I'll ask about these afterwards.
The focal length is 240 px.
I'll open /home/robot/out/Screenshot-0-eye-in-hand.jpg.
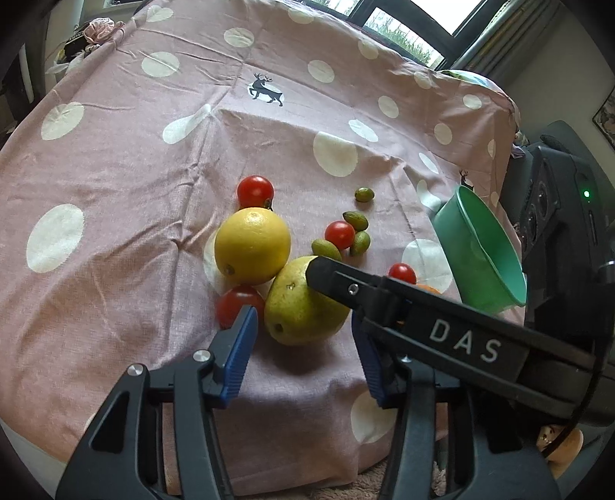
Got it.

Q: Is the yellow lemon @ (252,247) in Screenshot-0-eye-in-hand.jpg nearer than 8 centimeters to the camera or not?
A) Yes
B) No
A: B) No
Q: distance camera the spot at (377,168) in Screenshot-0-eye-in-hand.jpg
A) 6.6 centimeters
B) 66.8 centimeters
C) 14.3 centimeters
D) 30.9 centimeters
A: D) 30.9 centimeters
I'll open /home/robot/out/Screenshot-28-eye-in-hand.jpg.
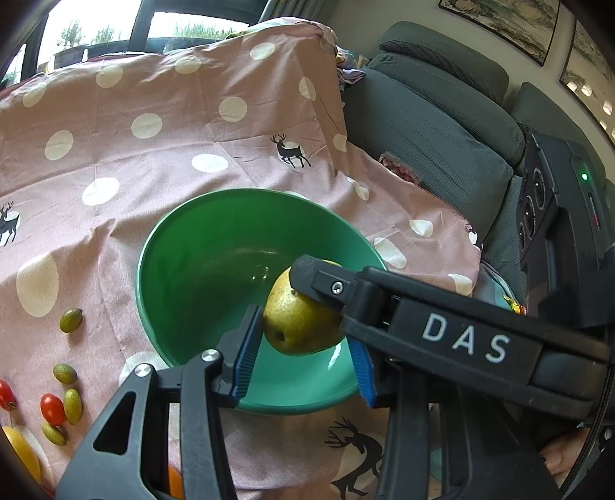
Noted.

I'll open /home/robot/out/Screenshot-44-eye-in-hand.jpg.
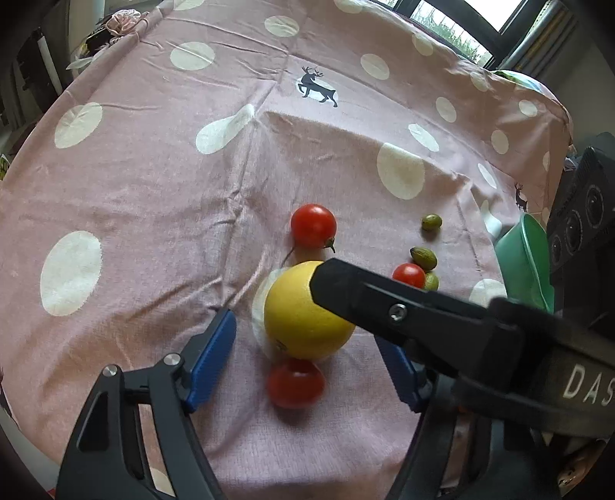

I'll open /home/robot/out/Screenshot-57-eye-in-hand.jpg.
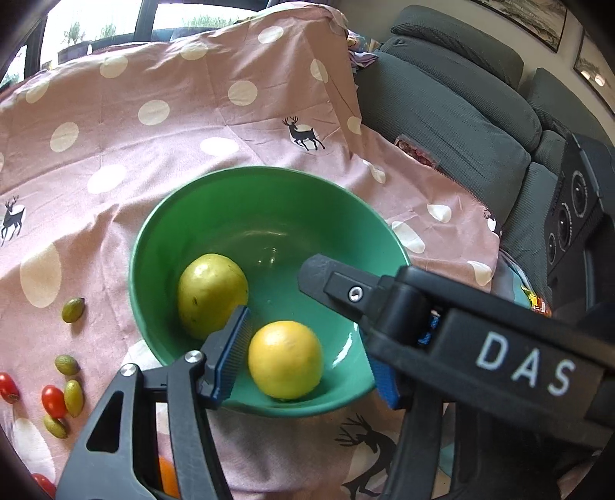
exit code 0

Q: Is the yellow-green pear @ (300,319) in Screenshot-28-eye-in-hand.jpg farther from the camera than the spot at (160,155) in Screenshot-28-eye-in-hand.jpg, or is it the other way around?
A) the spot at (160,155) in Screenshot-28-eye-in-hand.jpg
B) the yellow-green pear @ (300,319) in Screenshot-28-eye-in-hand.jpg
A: A) the spot at (160,155) in Screenshot-28-eye-in-hand.jpg
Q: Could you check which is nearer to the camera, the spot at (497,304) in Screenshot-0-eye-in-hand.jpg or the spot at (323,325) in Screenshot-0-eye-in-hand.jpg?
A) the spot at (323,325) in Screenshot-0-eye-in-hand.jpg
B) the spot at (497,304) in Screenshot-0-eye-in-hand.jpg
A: A) the spot at (323,325) in Screenshot-0-eye-in-hand.jpg
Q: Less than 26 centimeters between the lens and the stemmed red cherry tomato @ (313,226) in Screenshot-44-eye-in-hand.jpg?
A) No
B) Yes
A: B) Yes
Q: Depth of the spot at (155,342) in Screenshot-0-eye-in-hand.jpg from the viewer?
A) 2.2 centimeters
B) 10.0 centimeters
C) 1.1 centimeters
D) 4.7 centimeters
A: B) 10.0 centimeters
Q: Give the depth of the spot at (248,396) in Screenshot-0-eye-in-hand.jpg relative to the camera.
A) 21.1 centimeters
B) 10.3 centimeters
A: B) 10.3 centimeters
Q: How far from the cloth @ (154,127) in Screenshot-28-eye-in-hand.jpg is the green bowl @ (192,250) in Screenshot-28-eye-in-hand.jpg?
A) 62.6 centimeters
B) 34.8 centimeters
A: B) 34.8 centimeters
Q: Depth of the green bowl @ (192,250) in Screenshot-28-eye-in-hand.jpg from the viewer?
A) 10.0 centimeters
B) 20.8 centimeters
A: B) 20.8 centimeters
